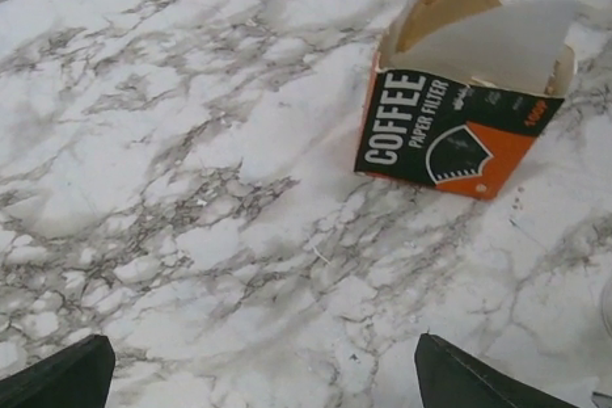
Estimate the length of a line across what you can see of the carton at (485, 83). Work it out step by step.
Physical span ≈ 13.2 cm
Edge pixels: (374, 59), (562, 100)
Apparent span = √((562 - 374)² + (100 - 59)²) = 192 px
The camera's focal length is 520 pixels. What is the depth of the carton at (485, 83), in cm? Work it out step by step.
Depth = focal length · physical span / apparent span = 520 · 13.2 / 192 = 35.8 cm
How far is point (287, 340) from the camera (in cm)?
44.0
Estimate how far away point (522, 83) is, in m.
0.359
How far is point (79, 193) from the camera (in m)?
0.475
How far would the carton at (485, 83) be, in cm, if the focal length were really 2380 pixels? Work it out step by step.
Depth = focal length · physical span / apparent span = 2380 · 13.2 / 192 = 163.6 cm
